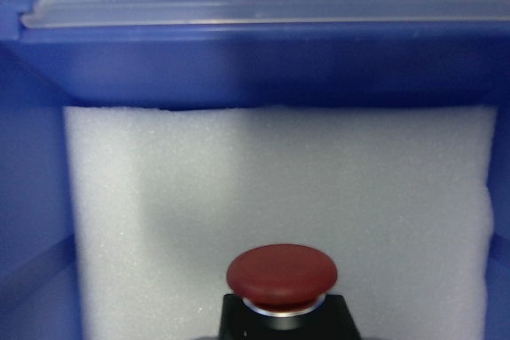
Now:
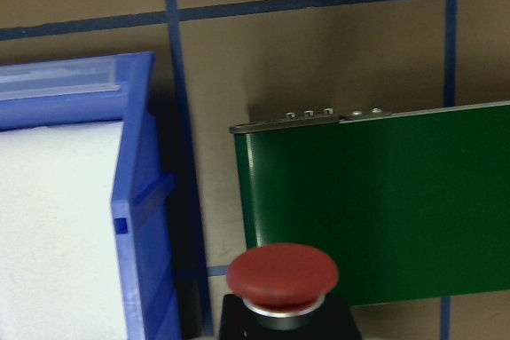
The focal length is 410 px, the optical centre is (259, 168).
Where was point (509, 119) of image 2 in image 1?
out of view
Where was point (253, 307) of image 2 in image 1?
moved
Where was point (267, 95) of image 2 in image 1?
out of view
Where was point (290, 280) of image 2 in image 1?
moved
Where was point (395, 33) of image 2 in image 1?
out of view
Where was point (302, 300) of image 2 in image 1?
moved
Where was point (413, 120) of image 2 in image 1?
out of view
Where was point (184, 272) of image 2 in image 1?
out of view
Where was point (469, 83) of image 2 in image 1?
out of view
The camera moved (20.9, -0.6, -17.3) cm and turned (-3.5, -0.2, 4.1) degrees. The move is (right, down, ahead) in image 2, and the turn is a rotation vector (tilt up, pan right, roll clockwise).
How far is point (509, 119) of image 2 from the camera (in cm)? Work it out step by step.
Same point in image 1: out of view, so can't triangulate
Depth by eye ≈ 30.1 cm
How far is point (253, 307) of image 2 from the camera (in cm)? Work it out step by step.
Same point in image 1: it moved, so can't triangulate
Depth by eye ≈ 14.0 cm
